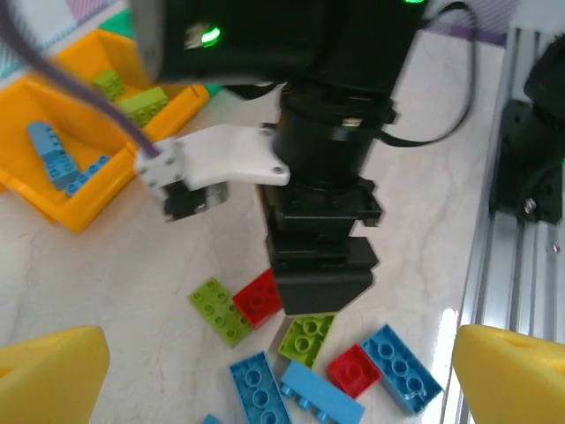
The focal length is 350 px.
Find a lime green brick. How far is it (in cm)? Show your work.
Pixel: (213, 300)
Opposite edges: (200, 287), (244, 336)
Span in the image = sqrt((244 - 200)**2 + (336 - 287)**2) = 66 px
Actual span ~ 6.3 cm
Depth = focal length * actual span / span in the image = 350 * 6.3 / 66 = 33.4 cm
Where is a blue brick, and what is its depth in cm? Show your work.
Pixel: (410, 384)
Opposite edges: (383, 384), (415, 357)
Span in the image = sqrt((415 - 383)**2 + (384 - 357)**2) = 42 px
Actual span ~ 3.4 cm
Depth = focal length * actual span / span in the image = 350 * 3.4 / 42 = 28.3 cm
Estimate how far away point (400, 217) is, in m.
0.382
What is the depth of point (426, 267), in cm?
34.9
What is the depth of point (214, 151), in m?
0.194
